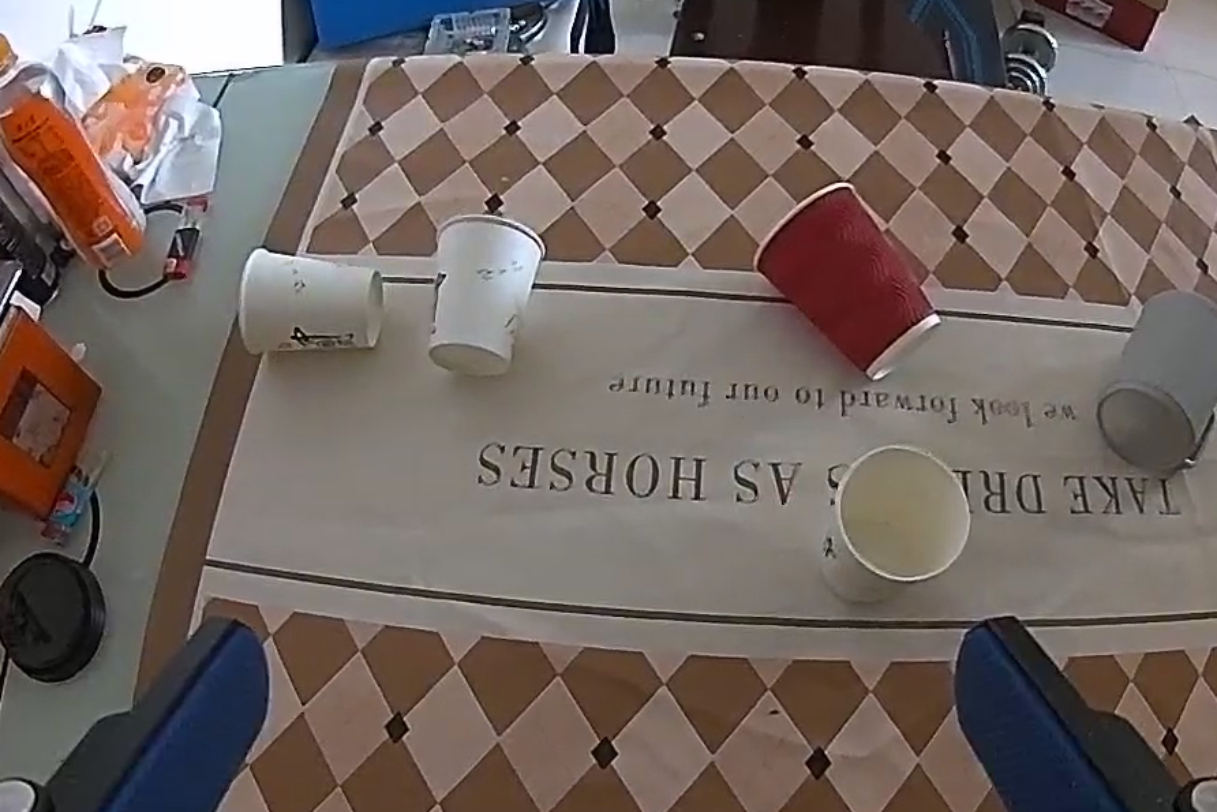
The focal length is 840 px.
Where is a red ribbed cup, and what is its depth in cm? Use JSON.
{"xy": [847, 280], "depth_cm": 51.5}
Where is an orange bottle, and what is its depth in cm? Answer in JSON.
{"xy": [56, 157], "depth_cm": 51.6}
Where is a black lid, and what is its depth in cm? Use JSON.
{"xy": [52, 617], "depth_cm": 46.0}
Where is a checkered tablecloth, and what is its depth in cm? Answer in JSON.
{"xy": [602, 751], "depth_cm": 44.4}
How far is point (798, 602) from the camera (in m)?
0.482
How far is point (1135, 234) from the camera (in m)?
0.613
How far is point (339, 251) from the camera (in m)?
0.627
